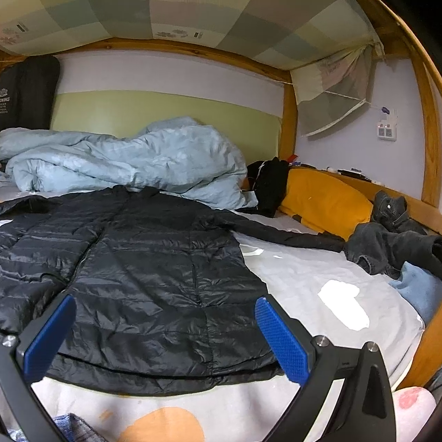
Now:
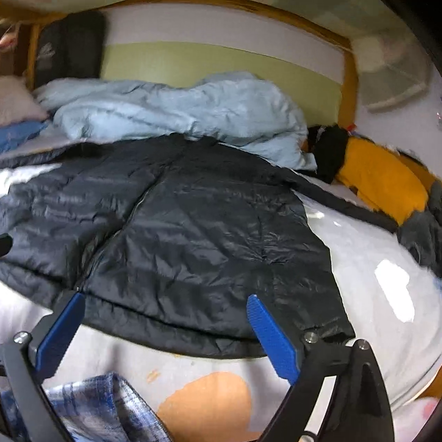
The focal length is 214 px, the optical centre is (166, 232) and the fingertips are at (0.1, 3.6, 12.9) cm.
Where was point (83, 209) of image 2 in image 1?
[31, 269]
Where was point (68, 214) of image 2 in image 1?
[18, 274]
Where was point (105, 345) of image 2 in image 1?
[60, 391]
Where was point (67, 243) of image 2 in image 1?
[19, 302]
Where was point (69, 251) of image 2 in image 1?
[21, 309]
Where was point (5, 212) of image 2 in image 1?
out of view
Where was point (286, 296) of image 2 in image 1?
[220, 335]
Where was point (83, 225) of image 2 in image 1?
[32, 284]
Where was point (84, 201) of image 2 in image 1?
[32, 261]
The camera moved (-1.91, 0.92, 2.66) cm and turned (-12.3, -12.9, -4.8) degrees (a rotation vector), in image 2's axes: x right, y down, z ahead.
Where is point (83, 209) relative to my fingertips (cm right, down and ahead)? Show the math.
In image 1: (31, 269)
Lens distortion: too large to triangulate
Depth by eye ≈ 26.4 cm
Right of the camera ≈ -10.9 cm
Down from the camera ≈ -3.1 cm
Offset = (right, down, depth) - fingertips = (-10.9, -3.1, 26.4) - (0.1, 3.6, 12.9) = (-11.0, -6.7, 13.5) cm
Between the fingers? no
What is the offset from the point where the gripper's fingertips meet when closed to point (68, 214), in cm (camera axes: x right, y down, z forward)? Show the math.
In image 1: (18, 274)
Lens distortion: too large to triangulate
Depth by eye ≈ 25.5 cm
Right of the camera ≈ -12.7 cm
Down from the camera ≈ -2.4 cm
Offset = (right, down, depth) - fingertips = (-12.7, -2.4, 25.5) - (0.1, 3.6, 12.9) = (-12.8, -6.0, 12.6) cm
Between the fingers? no
